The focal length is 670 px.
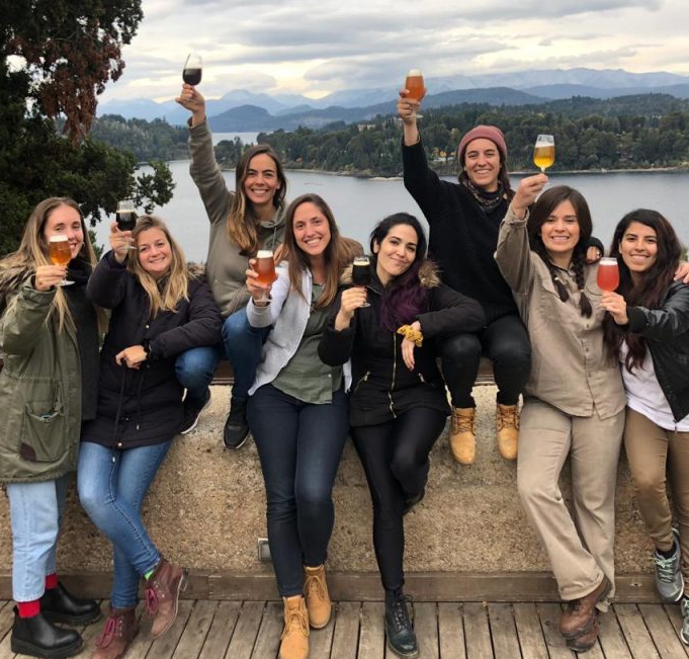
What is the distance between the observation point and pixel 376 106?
51930 mm

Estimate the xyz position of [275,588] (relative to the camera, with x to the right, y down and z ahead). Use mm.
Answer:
(-330, 1243, 3219)

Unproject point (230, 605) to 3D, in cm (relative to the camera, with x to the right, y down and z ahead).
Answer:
(-55, 132, 321)

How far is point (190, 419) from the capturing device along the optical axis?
123 inches

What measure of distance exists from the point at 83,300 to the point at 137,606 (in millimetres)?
1489

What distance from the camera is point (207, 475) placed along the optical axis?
311 cm

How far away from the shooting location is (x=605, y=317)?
288 cm

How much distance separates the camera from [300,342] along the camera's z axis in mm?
3078

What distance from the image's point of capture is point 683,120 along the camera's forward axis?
1677 inches

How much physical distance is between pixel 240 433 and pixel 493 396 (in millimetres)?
1290

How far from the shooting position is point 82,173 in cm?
1395

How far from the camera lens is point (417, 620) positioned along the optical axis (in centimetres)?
306

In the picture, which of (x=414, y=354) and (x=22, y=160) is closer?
(x=414, y=354)

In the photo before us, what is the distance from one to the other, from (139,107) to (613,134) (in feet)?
174

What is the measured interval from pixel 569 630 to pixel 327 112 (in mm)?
74362

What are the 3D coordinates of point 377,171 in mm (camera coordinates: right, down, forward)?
(1167, -5521, 23308)

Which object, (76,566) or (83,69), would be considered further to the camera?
(83,69)

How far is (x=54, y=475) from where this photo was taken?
2.86 meters

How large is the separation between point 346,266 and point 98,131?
86.6 ft

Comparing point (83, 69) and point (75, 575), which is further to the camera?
point (83, 69)

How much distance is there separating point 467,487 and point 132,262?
72.9 inches
